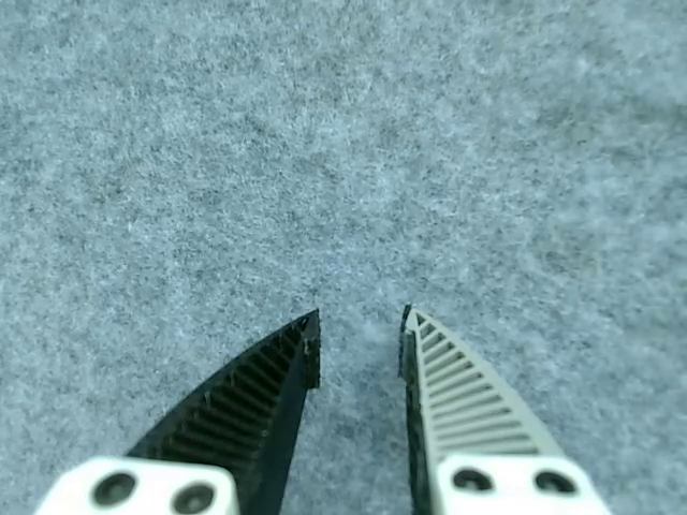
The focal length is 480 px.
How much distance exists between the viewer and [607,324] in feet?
0.376

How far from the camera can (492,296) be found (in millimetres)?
120

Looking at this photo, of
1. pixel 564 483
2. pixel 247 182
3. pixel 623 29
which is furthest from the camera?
pixel 247 182

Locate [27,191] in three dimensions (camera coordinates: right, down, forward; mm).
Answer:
(-100, -21, 154)

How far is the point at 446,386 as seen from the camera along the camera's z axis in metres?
0.096

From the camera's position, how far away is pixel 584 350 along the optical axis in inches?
4.57

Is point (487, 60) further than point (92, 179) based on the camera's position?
No

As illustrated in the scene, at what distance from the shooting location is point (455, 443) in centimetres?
8.2

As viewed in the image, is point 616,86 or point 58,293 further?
point 58,293

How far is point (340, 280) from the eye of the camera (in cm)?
12.9

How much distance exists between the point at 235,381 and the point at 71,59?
115 mm

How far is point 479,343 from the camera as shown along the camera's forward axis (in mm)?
122

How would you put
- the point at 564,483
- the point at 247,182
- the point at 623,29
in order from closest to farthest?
1. the point at 564,483
2. the point at 623,29
3. the point at 247,182

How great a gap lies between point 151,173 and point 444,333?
9.5 centimetres

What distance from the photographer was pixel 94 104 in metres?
0.146

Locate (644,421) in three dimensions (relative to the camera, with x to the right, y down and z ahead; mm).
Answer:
(70, 38, 114)

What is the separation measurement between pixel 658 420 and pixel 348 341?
76 millimetres

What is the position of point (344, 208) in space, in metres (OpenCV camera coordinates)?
(0.000, -0.013, 0.129)

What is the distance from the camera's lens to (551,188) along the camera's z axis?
0.381ft

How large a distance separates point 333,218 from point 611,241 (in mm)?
67

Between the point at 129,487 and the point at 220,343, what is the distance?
67 millimetres

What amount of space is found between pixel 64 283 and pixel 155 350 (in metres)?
0.037

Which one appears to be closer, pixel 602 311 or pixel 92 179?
pixel 602 311
